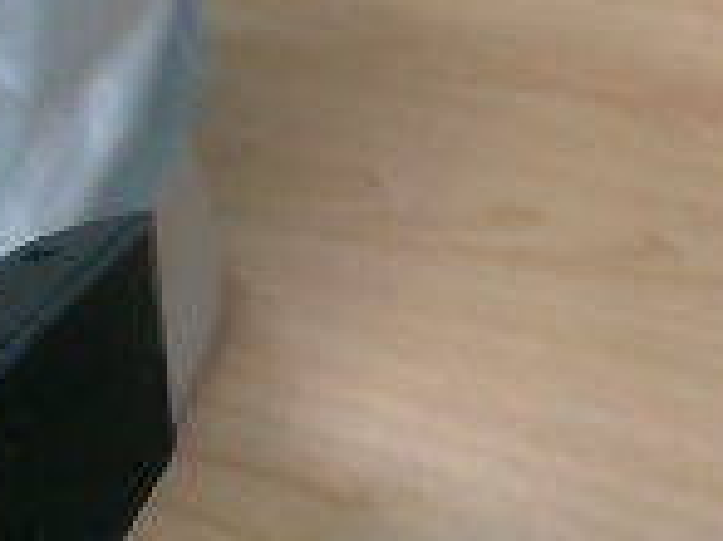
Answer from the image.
How far is the spot at x=425, y=194 from where the picture was taken? Round it.
The estimated depth of the spot at x=425, y=194 from the camera is 30 cm.

The spot at x=371, y=440 — depth? Round it.
Relative to the camera, the spot at x=371, y=440 sits at a depth of 25 cm.

What is the direct line distance between the spot at x=263, y=376 and the spot at x=651, y=312? Round it.
The direct distance between the spot at x=263, y=376 and the spot at x=651, y=312 works out to 10 cm.

How far away from the viewer does the spot at x=292, y=454 sit? Round it.
The camera is separated from the spot at x=292, y=454 by 25 cm.

Given the spot at x=351, y=213 and the spot at x=651, y=312, return the one closer to the camera.
Comparing the spot at x=351, y=213 with the spot at x=651, y=312, the nearer to the camera is the spot at x=651, y=312.

In this picture, how far from the camera is the spot at x=582, y=381? Round it.
From the lens, the spot at x=582, y=381 is about 25 cm away.

